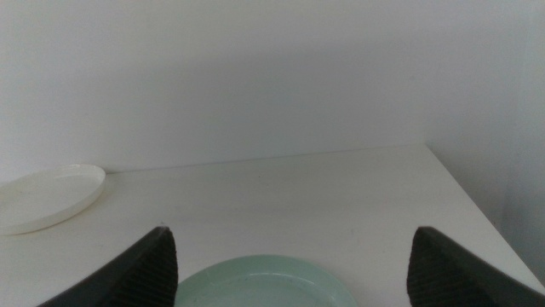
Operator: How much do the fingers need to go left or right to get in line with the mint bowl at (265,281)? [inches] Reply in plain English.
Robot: To line the gripper up with the mint bowl at (265,281), it needs to move 0.5 inches left.
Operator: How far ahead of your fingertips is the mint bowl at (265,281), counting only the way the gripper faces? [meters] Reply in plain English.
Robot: Looking down the gripper's axis, the fingertips are behind the mint bowl at (265,281) by 0.215 meters.
